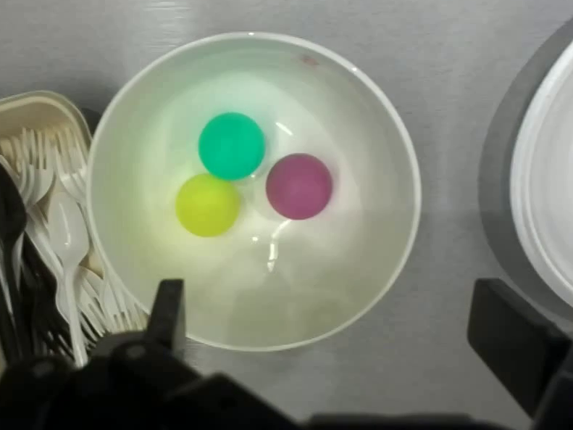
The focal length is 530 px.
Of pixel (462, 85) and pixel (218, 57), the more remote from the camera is pixel (462, 85).
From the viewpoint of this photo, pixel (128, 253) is 0.315 m away.
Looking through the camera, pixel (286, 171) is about 0.325 m away.
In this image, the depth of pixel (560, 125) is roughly 0.323 m.
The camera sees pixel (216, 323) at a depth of 0.322 m.
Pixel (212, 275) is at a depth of 0.346 m.
